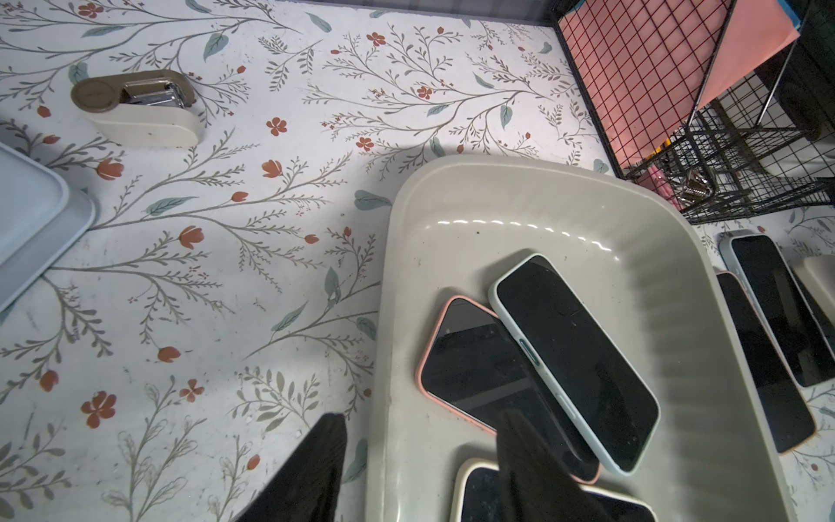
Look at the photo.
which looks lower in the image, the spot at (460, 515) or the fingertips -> the spot at (460, 515)
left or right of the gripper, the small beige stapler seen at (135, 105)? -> left
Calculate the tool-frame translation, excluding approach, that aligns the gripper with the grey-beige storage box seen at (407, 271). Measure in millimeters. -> left: 8 mm, down: 24 mm
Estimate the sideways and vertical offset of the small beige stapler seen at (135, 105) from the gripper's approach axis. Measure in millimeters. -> left: 193 mm, up: 86 mm
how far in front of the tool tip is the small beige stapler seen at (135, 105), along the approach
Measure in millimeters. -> 162 mm
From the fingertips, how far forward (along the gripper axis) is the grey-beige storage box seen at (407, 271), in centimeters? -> 14.1 cm
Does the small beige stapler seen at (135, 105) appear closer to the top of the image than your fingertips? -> yes
